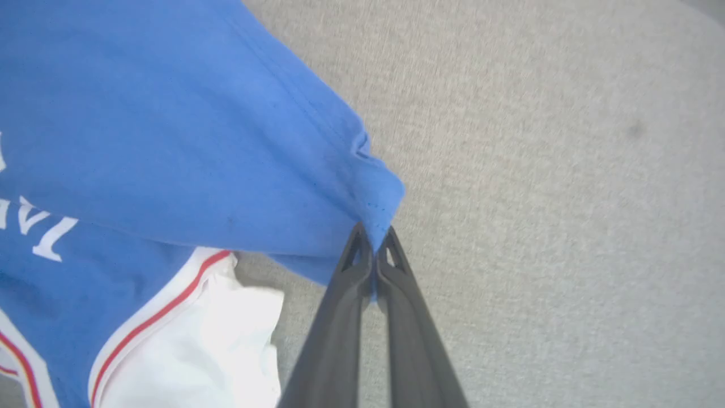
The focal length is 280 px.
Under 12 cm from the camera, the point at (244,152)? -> no
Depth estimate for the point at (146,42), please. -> roughly 17.1 cm
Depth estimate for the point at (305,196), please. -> roughly 16.9 cm
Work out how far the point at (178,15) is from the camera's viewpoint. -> roughly 17.4 cm
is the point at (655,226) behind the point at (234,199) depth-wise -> yes
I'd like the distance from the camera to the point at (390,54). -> roughly 19.4 cm
